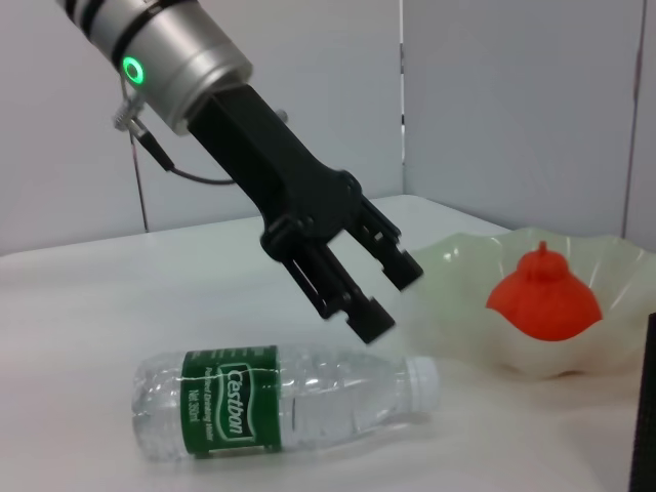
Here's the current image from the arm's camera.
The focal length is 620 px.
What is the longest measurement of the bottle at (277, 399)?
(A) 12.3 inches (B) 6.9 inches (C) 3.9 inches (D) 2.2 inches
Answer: (B)
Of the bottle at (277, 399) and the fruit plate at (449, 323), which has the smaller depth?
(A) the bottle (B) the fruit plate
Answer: (A)
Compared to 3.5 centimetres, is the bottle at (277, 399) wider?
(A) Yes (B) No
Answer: (A)
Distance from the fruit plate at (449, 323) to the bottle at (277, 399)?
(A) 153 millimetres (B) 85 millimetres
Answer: (A)
